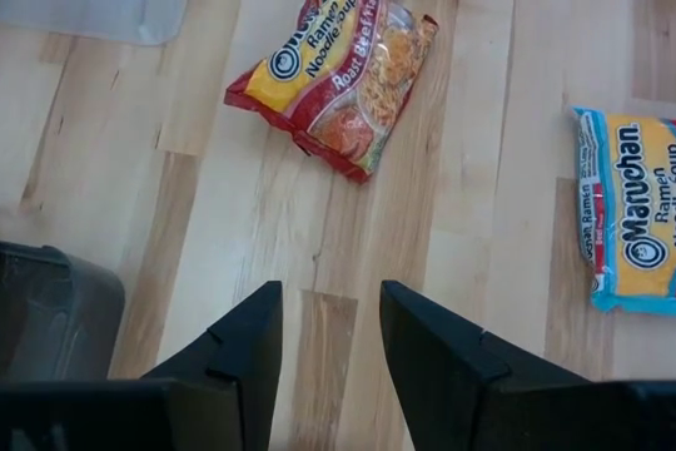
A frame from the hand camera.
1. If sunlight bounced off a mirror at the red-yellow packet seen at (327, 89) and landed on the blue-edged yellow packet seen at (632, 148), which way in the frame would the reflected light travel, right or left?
right
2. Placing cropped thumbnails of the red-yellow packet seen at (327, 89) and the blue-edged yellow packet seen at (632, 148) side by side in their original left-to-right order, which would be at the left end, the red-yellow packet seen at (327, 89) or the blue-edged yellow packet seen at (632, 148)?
the red-yellow packet
